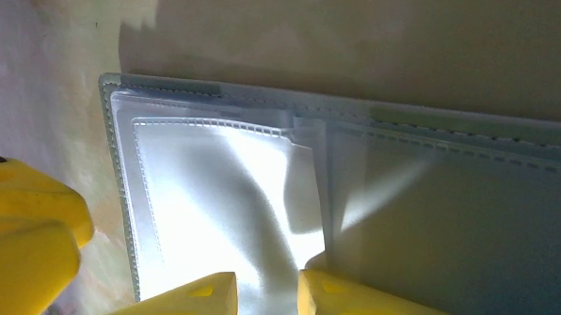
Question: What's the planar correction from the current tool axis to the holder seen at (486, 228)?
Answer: 3.8 cm to the right, 3.1 cm up

